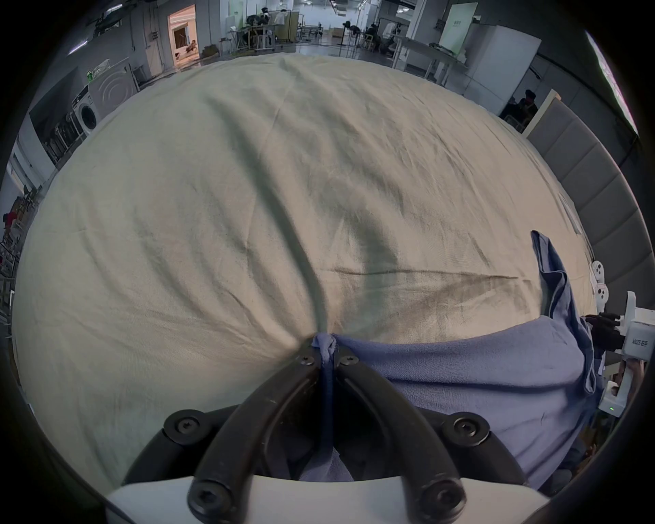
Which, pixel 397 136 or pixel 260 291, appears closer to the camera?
pixel 260 291

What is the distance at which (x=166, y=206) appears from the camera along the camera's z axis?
108 millimetres

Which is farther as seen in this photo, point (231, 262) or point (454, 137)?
point (454, 137)

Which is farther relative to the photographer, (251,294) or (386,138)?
(386,138)

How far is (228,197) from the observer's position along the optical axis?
0.390 ft

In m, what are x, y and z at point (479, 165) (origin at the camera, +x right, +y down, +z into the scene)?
(0.197, -0.126, 0.181)

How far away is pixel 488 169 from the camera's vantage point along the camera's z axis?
0.603 feet

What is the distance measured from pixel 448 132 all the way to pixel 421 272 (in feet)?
0.779

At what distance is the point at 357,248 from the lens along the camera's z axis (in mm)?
127

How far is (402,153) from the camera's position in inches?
6.23

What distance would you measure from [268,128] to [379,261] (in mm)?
149

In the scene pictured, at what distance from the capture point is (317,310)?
115mm

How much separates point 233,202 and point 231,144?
63mm

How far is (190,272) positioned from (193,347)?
47 mm

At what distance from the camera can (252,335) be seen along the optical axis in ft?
0.341

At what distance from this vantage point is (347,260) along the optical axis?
123mm

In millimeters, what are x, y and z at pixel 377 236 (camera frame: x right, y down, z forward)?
(34, -18, 129)

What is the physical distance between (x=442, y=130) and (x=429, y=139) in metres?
0.066

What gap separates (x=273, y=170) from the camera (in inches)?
5.08

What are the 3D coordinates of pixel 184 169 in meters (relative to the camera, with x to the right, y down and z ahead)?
(-0.117, -0.076, 0.119)

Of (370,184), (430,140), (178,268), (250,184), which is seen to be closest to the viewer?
(178,268)

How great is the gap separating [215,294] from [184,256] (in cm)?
3.3

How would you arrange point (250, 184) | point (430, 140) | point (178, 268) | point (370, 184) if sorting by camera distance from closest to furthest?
point (178, 268)
point (250, 184)
point (370, 184)
point (430, 140)
